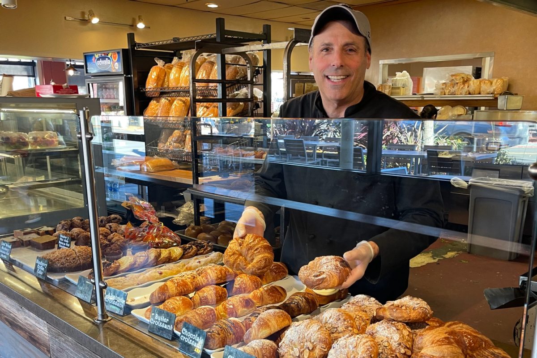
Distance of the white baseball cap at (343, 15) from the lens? approx. 7.1 ft
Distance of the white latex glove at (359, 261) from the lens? approx. 5.5 ft
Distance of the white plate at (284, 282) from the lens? approx. 6.1 ft
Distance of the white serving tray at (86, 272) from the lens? approx. 7.3 ft
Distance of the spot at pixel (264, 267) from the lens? approx. 6.1 ft
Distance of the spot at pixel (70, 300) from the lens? approx. 6.9 ft
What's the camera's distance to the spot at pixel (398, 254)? approx. 5.3 ft
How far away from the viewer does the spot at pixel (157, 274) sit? approx. 6.9 ft
